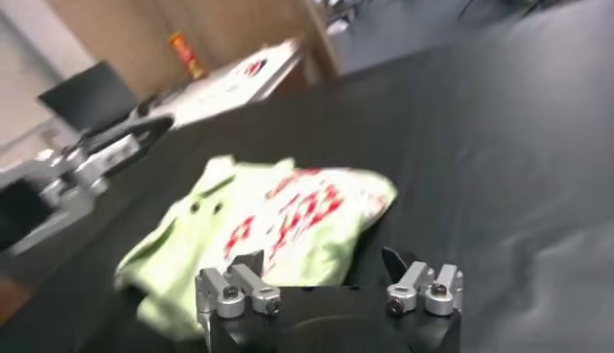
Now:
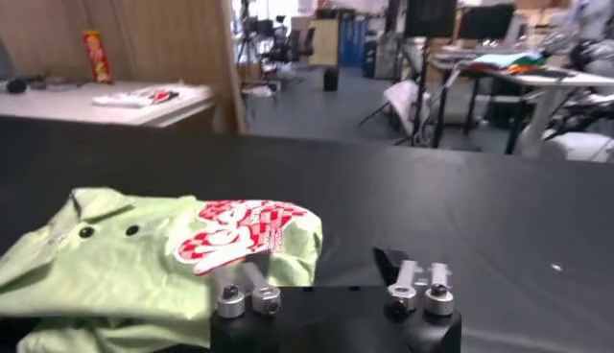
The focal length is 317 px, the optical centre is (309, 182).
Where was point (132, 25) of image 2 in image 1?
[202, 11]
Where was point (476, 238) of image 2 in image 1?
out of view
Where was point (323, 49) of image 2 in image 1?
out of view
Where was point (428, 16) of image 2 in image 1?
out of view
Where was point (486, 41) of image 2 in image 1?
out of view
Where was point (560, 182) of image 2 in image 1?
out of view
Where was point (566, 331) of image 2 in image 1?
out of view
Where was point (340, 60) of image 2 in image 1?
out of view
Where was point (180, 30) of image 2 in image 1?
out of view
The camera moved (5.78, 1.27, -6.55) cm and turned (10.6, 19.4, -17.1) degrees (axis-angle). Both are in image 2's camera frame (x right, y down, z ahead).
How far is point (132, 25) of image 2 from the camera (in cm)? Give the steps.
Match in image 1: (202, 11)
Lens distortion: small
Without the rotation = (202, 11) rotated by (-10.6, -19.4, 17.1) degrees = (136, 20)
Parallax in y = 20 - 25 = -5 px, too small to triangulate
Depth by eye ≈ 142.8 cm
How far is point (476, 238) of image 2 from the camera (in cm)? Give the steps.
Match in image 1: out of view, so can't triangulate
Depth by eye ≈ 36.6 cm
